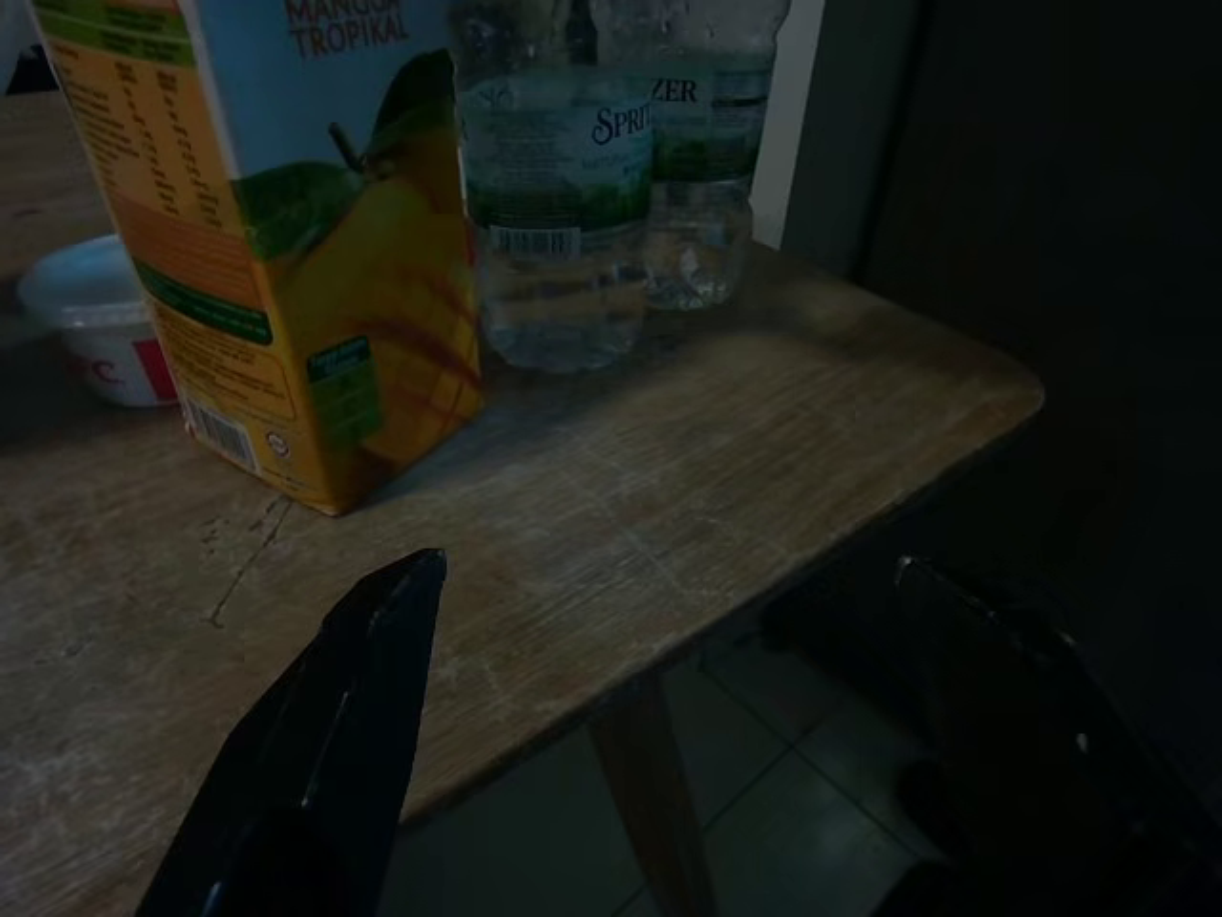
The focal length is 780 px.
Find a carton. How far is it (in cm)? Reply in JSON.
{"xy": [287, 251], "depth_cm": 21.2}
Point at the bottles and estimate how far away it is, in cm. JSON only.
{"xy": [554, 211], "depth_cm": 29.3}
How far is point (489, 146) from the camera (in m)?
0.28
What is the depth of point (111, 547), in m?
0.25
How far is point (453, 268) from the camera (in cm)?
26.9
